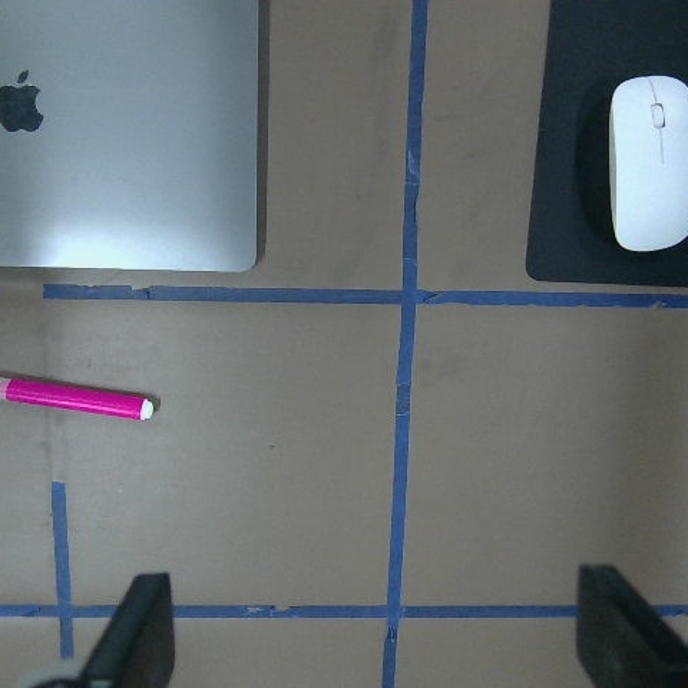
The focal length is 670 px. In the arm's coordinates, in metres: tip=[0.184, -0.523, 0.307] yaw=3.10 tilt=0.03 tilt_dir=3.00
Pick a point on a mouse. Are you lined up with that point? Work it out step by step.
Mouse: at (654, 121)
Where the gripper would land: (325, 374)
Gap right in the picture ~ 0.214 m
Gap up in the picture ~ 0.164 m
Picture right, in the arm's axes = (cos(yaw), sin(yaw)) = (cos(3.10), sin(3.10)) = (-0.999, 0.042)
Picture up, in the arm's axes = (-sin(yaw), cos(yaw)) = (-0.042, -0.999)
Move = gap right * picture right + gap up * picture up = 0.214 * (-0.999, 0.042) + 0.164 * (-0.042, -0.999) = (-0.221, -0.155) m
New position = tip + move = (0.184, -0.523) + (-0.221, -0.155) = (-0.037, -0.678) m
Length of the move = sqrt((-0.221)**2 + (-0.155)**2) = 0.270 m
Lined up (within 0.02 m)? 0.270 >= 0.02, so no
